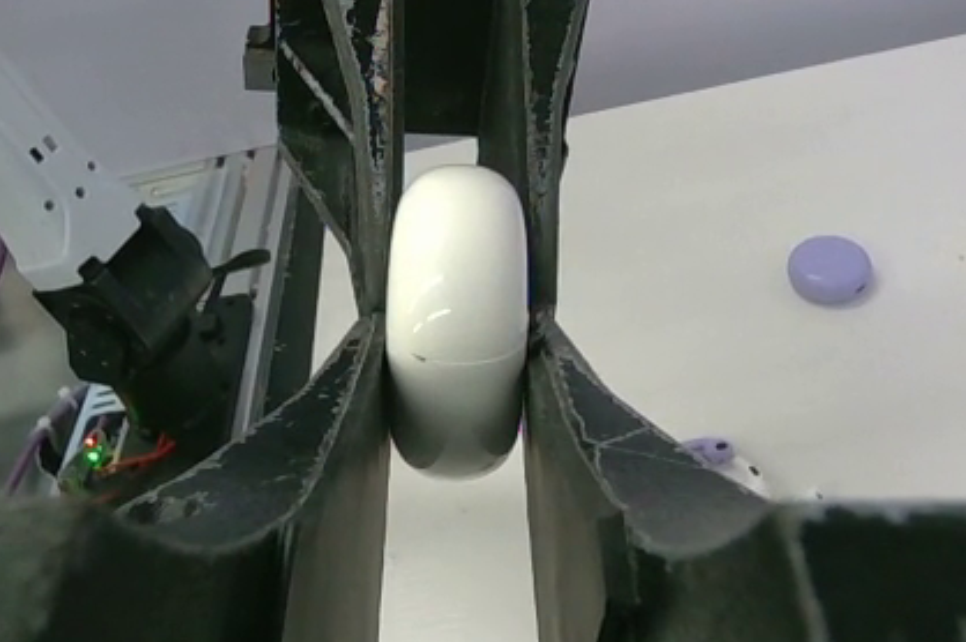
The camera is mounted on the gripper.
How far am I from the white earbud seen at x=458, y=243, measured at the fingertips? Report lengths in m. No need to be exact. 0.03
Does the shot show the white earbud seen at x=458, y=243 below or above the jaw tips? above
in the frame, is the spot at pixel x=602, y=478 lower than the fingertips yes
